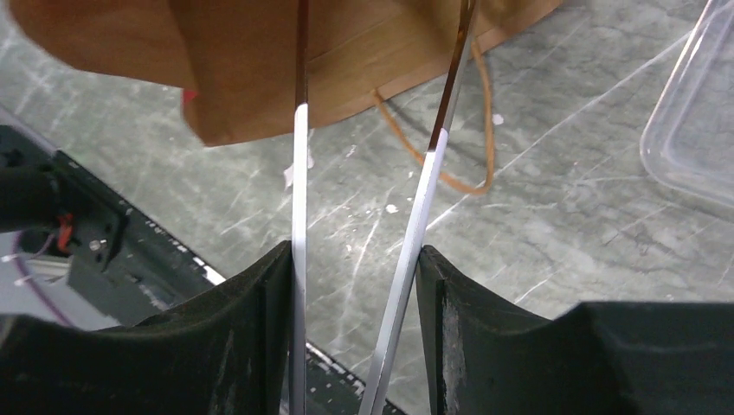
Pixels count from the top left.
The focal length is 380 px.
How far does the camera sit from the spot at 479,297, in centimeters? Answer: 9
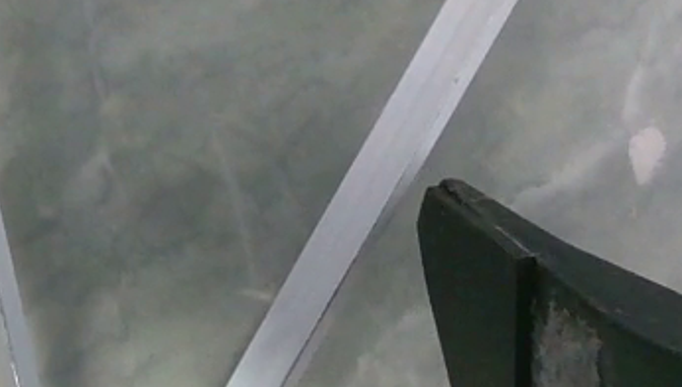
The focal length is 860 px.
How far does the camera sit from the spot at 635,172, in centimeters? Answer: 18
